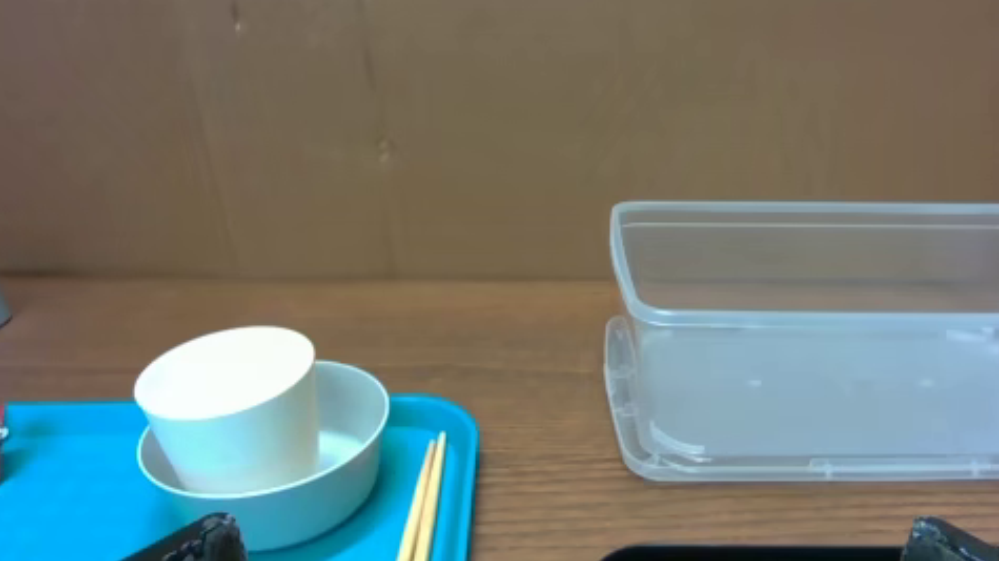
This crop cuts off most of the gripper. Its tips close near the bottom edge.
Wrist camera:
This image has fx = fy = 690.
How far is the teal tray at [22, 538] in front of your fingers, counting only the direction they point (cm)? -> 18.6 cm
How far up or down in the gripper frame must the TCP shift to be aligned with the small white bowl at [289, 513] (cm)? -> down 15.4 cm
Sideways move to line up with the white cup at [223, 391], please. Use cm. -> left 16.1 cm
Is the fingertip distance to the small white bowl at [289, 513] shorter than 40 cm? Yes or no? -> yes
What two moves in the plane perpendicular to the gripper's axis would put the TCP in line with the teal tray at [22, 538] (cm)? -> left 27.7 cm, down 17.8 cm
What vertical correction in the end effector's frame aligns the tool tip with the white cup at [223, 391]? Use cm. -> down 9.7 cm
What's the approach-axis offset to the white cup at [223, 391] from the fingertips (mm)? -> 195 mm
